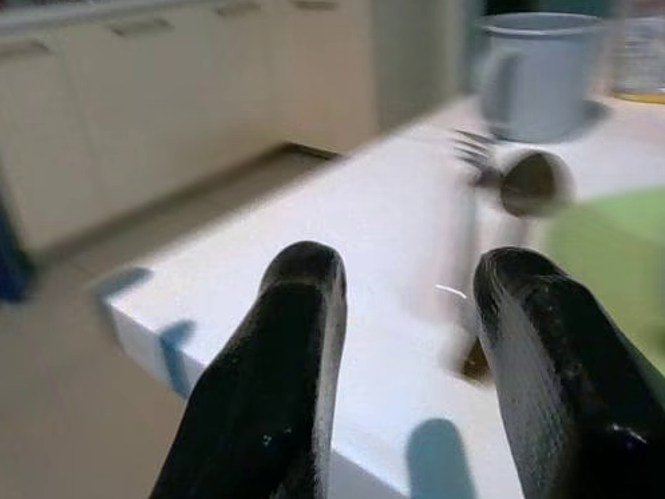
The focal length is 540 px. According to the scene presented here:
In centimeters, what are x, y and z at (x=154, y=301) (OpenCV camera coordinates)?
(-8.3, 2.4, 26.1)

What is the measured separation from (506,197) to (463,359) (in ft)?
0.419

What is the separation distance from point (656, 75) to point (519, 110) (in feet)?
0.507

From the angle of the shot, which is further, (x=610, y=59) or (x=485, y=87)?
(x=610, y=59)

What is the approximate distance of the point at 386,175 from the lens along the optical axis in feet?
1.178

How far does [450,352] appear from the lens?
20.8 cm

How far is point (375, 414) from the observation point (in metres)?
0.187

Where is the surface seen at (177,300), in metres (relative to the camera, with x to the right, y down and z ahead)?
(-0.072, 0.024, 0.260)

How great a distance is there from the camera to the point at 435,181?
0.343 meters

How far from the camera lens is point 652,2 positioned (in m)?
0.408

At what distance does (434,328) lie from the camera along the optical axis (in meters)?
0.222

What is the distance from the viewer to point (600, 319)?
0.231 feet

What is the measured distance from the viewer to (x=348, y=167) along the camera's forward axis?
1.247 feet

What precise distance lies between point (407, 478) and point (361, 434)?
2.2cm

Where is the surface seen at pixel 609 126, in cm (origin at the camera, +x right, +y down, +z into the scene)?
(21.5, -9.5, 40.3)

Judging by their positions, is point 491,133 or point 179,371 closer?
point 179,371

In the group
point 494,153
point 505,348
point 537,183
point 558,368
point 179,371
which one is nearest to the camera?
point 558,368

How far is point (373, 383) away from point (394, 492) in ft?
0.140

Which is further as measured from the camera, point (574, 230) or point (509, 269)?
point (574, 230)

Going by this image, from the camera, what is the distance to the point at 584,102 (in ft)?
1.231

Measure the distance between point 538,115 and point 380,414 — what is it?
0.273 metres

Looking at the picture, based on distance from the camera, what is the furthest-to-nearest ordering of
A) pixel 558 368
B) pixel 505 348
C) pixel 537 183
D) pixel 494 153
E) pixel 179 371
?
pixel 494 153 → pixel 537 183 → pixel 179 371 → pixel 505 348 → pixel 558 368

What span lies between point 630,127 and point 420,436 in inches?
13.17
